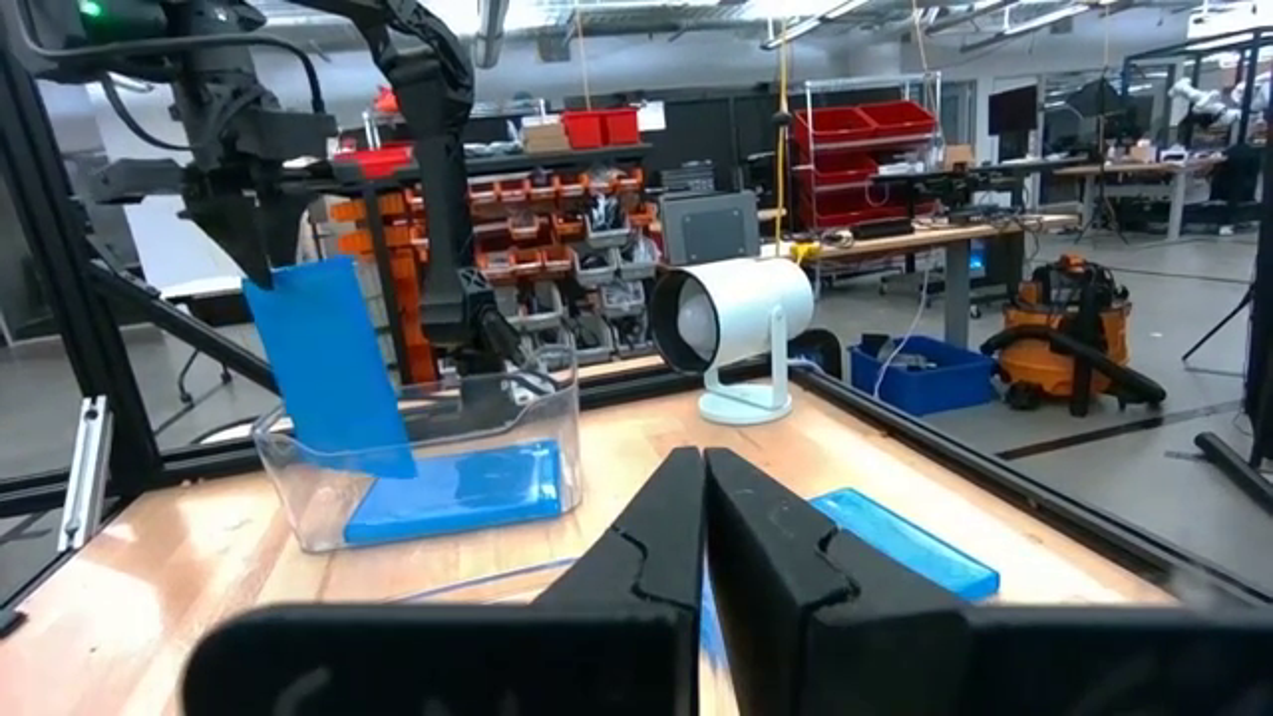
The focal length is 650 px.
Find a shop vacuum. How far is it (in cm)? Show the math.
Pixel: (1059, 345)
Opposite edges: (1035, 271), (1087, 408)
Size in pixels = √((1087 − 1035)² + (408 − 271)²) = 147 px
Actual size ≈ 57.2 cm
Distance = focal length × actual size / size in pixels = 650 × 57.2 / 147 = 252.9 cm
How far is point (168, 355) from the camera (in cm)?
383.4
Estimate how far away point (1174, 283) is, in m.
4.077
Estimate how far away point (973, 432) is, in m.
2.425
